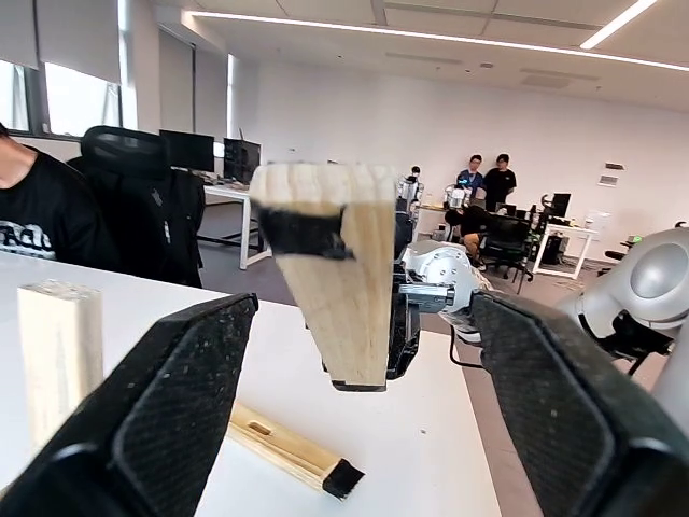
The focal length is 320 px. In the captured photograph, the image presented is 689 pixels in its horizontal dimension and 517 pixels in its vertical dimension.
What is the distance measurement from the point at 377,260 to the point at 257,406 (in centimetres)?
38.7

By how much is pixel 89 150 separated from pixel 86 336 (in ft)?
3.880

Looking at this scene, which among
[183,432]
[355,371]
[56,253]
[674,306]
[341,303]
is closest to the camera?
[183,432]

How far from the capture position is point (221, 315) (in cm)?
7.9

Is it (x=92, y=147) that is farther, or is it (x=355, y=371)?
(x=92, y=147)

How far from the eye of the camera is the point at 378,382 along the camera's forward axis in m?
0.167

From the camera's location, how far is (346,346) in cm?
13.4

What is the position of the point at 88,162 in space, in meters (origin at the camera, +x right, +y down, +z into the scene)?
(-0.848, -0.372, 1.042)

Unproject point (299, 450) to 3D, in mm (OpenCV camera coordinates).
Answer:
(-58, 185, 350)

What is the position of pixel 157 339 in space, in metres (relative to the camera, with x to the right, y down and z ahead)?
(-0.039, 0.012, 0.065)

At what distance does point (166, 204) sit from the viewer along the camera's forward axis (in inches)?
43.67

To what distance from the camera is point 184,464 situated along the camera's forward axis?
6.1 centimetres

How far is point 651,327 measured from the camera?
27.3cm

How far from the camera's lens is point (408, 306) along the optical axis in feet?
0.872

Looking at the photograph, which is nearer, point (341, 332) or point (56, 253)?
point (341, 332)

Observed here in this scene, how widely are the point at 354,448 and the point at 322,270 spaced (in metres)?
0.350

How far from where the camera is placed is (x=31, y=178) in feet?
2.608

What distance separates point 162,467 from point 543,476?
7.0cm

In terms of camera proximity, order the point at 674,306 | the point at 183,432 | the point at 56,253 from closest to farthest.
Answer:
1. the point at 183,432
2. the point at 674,306
3. the point at 56,253

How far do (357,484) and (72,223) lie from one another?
0.959m

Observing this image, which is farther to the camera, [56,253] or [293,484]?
[56,253]

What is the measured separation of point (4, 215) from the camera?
78.7 cm

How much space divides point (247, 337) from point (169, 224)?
120.4 cm
